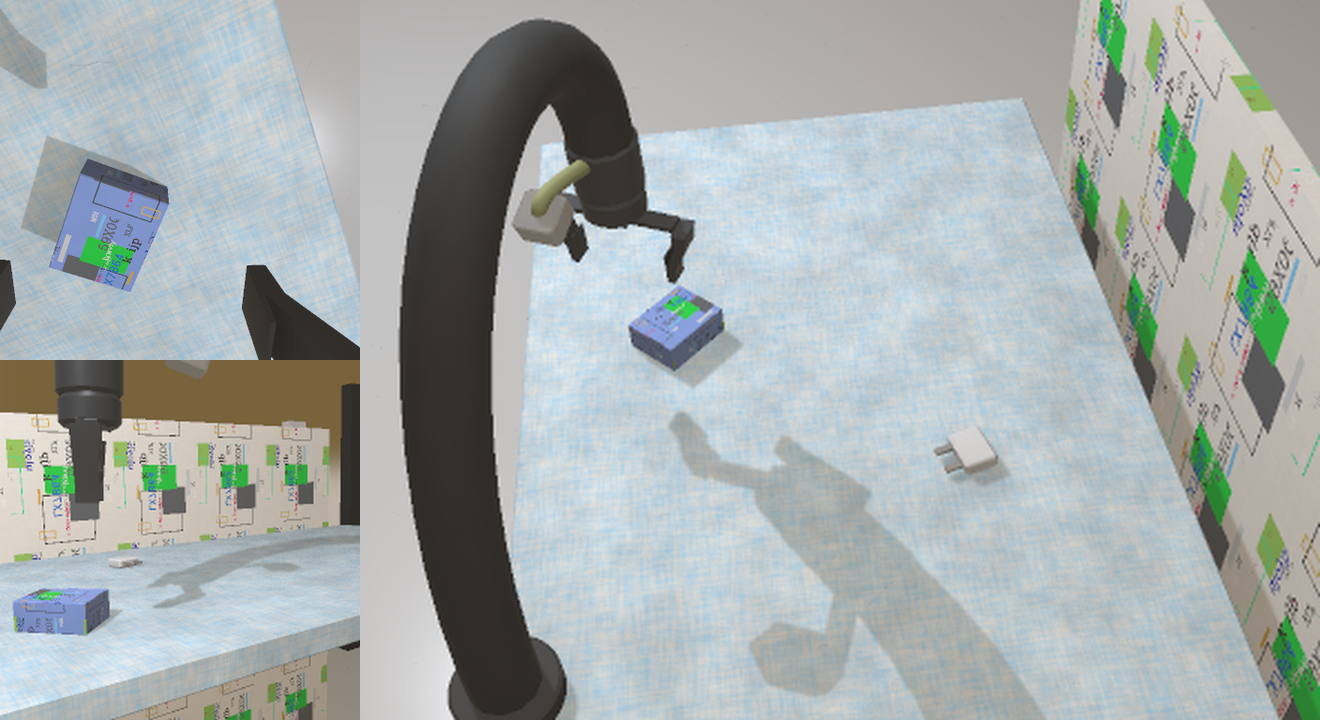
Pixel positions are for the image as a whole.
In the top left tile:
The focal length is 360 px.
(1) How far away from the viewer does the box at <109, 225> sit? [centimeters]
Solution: 23.5 cm.
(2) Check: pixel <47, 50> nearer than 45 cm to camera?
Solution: Yep.
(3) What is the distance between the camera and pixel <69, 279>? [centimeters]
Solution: 28.5 cm.
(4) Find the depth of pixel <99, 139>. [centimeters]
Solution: 24.4 cm.
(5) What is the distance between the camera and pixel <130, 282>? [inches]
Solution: 9.9 in.
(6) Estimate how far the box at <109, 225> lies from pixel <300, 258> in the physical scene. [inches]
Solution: 6.1 in.
